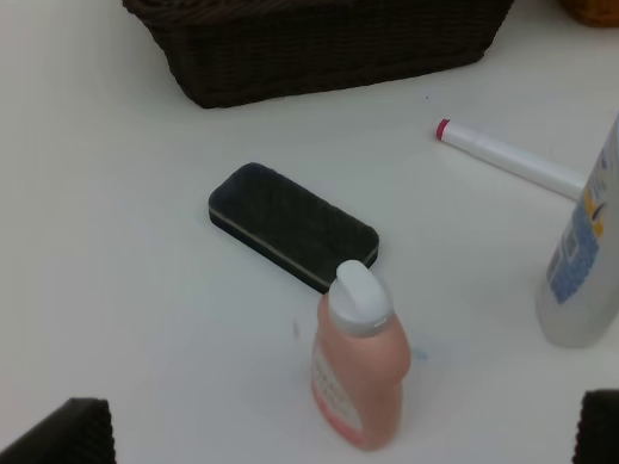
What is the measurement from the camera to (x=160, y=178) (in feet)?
1.536

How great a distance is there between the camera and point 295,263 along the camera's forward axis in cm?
43.1

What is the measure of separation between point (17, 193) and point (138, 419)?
0.591 ft

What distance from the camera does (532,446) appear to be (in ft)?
1.196

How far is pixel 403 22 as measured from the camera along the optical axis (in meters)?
0.477

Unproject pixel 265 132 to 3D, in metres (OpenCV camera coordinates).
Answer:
(-0.031, -0.069, 0.502)

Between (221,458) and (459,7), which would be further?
(459,7)

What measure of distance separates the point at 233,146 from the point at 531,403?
0.823ft

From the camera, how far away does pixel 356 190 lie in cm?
47.0

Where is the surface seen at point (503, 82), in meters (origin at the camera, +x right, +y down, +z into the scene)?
(0.147, -0.113, 0.550)

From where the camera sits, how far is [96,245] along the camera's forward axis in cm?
43.2

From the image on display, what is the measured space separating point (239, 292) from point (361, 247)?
0.082 m

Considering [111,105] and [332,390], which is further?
[111,105]

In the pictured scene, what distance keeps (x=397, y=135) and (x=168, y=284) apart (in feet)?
0.642

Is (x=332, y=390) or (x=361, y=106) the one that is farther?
(x=361, y=106)

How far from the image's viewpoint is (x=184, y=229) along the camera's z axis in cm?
43.9

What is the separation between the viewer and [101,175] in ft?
1.537

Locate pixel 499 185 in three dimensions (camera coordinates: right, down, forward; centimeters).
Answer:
(12.6, -3.1, 48.0)

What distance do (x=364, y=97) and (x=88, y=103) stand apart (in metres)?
0.196

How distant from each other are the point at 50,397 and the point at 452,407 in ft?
0.672

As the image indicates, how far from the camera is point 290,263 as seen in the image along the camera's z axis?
17.00 inches
